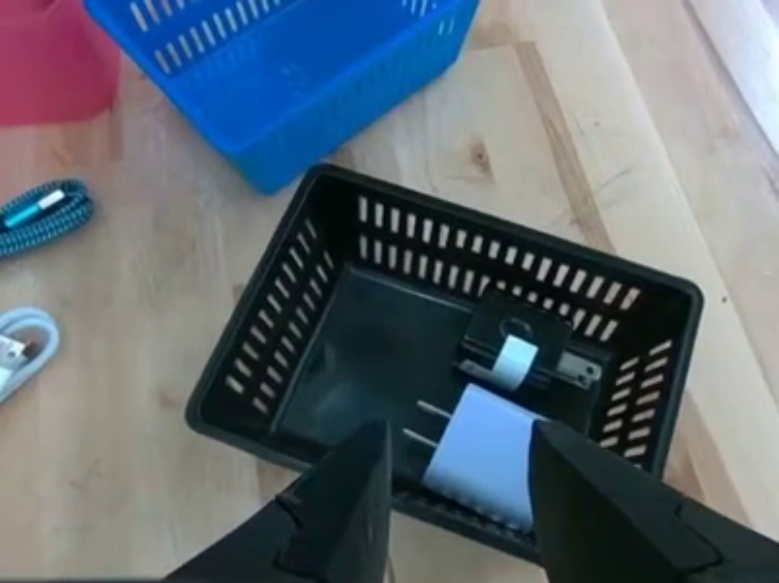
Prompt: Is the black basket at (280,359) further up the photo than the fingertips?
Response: yes

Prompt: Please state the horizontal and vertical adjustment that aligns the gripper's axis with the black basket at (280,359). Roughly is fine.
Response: 6 cm left, 4 cm down

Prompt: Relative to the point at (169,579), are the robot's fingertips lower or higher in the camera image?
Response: higher

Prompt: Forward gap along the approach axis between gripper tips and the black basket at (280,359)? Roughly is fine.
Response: around 14 cm

